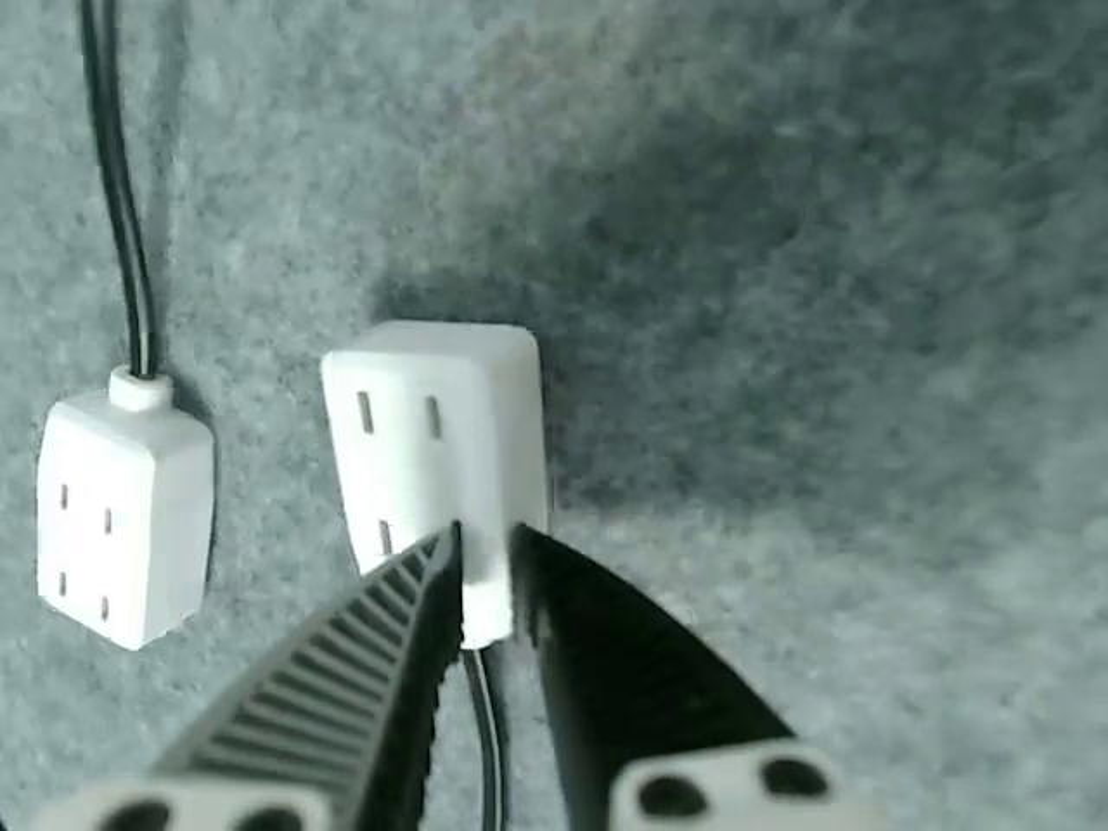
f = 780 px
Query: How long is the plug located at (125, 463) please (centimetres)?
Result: My estimate is 7.1 centimetres.
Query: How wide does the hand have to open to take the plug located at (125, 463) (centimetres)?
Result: Something like 4.3 centimetres.
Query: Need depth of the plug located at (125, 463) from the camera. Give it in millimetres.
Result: Around 178 millimetres.
